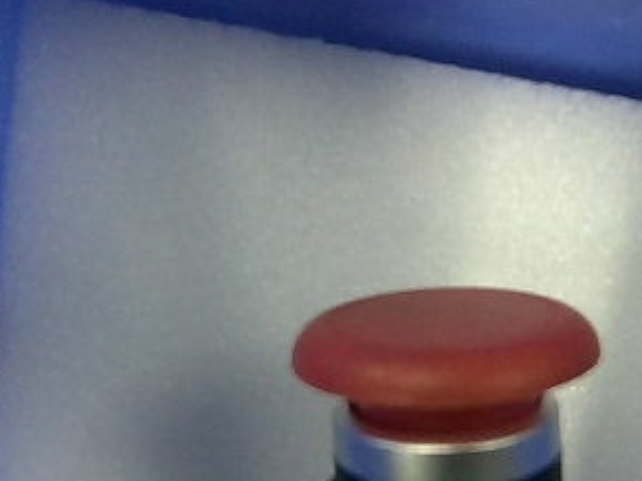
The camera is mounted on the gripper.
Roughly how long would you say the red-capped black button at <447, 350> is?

40 millimetres

